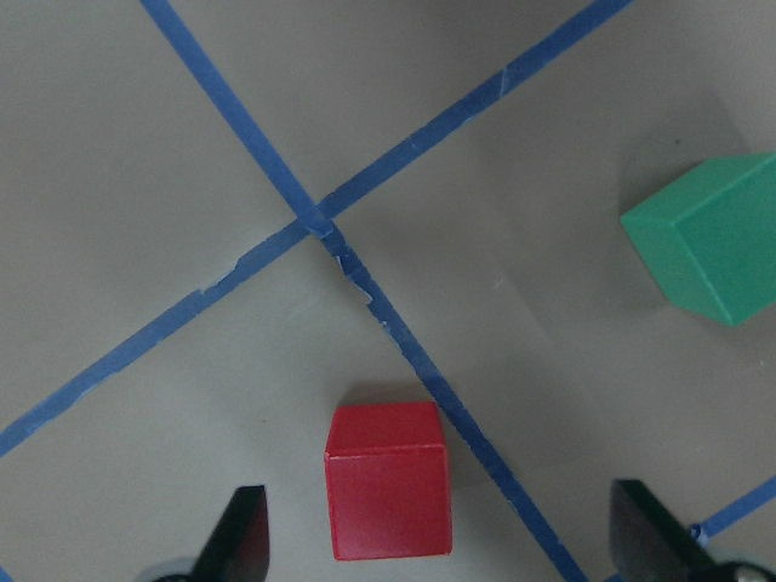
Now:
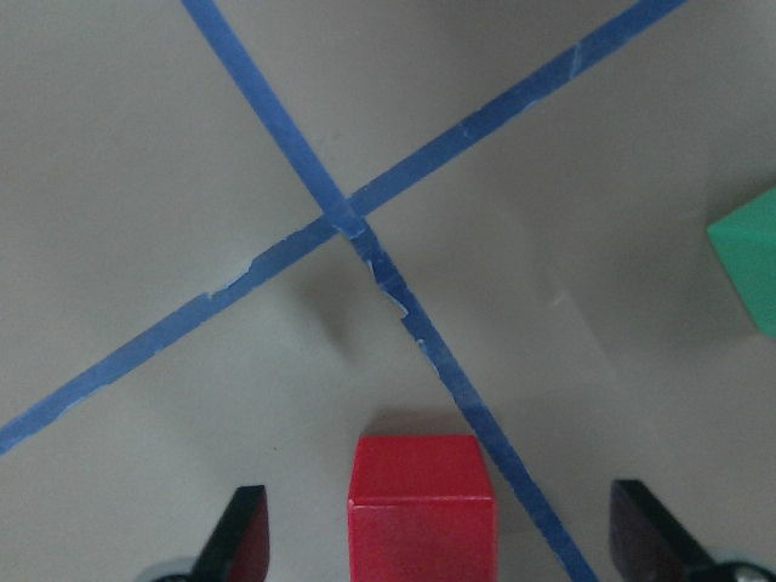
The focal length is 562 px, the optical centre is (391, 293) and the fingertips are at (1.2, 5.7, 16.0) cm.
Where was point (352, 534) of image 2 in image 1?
[329, 480]
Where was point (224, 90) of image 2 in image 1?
[209, 116]
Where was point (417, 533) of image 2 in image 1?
[383, 476]
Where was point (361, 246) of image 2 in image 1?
[331, 244]
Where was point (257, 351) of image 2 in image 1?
[245, 337]
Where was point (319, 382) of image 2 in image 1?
[299, 362]
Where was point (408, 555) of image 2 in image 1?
[376, 496]
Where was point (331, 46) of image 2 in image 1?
[299, 76]
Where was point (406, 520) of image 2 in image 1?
[374, 467]
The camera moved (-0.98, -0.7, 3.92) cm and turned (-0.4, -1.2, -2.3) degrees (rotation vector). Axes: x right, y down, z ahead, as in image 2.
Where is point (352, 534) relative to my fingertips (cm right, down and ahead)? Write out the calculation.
In image 1: (329, 480)
Lens distortion: small
With the camera's turn undone = (329, 480) rotated by (0.4, 1.2, 2.3) degrees = (334, 473)
Disparity in y = 473 - 534 = -61 px
Pixels from centre = 473 - 293 = 180 px
Depth = (focal length · move down - pixels from centre · move ahead) / disparity = (562 · (-0.7) - 180 · 3.92) / (-61) = (-393.4 - 705.6) / (-61) = -1099 / (-61) = 18.0 cm
Right of the camera = (x - centre x) · depth / focal length = (352 - 391) · 18.0 / 562 = -1.2 cm
Down from the camera = (y - centre y) · depth / focal length = (534 - 293) · 18.0 / 562 = 7.7 cm
Offset = (right, down, depth) - fingertips = (-1.2, 7.7, 18.0) - (1.2, 5.7, 16.0) = (-2.4, 2.0, 2.0) cm
Between the fingers? no
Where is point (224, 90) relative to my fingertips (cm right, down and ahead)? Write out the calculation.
In image 1: (209, 116)
Lens distortion: small
With the camera's turn undone = (209, 116) rotated by (0.4, 1.2, 2.3) degrees = (229, 106)
Disparity in y = 106 - 90 = 16 px
Pixels from centre = 106 - 293 = -187 px
Depth = (focal length · move down - pixels from centre · move ahead) / disparity = (562 · (-0.7) - (-187) · 3.92) / 16 = (-393.4 - (-733.04)) / 16 = 339.64 / 16 = 21.2 cm
Right of the camera = (x - centre x) · depth / focal length = (224 - 391) · 21.2 / 562 = -6.3 cm
Down from the camera = (y - centre y) · depth / focal length = (90 - 293) · 21.2 / 562 = -7.7 cm
Offset = (right, down, depth) - fingertips = (-6.3, -7.7, 21.2) - (1.2, 5.7, 16.0) = (-7.5, -13.4, 5.2) cm
Between the fingers? no
